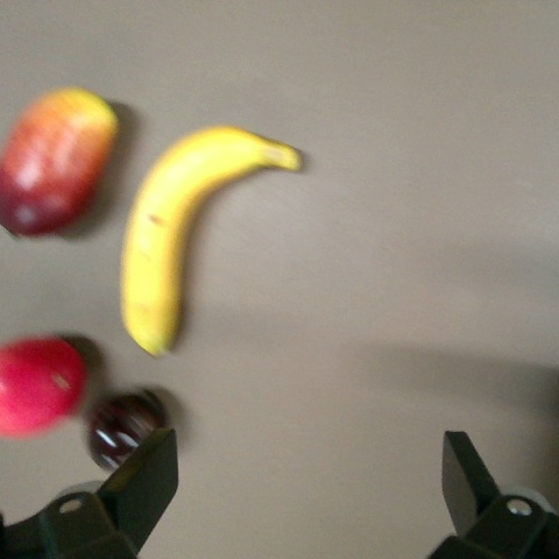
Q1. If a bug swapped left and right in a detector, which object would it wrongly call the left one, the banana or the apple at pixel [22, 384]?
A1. The banana

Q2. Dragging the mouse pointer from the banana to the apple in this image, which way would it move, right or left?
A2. Left

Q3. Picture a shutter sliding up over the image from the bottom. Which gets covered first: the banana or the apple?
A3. The apple

